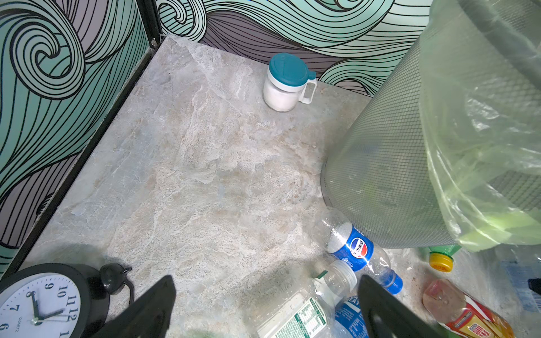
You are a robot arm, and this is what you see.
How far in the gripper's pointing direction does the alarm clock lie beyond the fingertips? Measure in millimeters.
Roughly 71 mm.
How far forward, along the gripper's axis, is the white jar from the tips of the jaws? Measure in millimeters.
Roughly 357 mm.
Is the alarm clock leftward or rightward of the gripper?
Left.
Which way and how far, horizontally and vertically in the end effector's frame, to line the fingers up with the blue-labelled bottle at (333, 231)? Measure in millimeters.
105 mm to the right and 116 mm down.
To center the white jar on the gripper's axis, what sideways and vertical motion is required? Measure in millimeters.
53 mm to the right and 82 mm up.
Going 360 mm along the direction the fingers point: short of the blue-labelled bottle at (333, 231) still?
Nope.
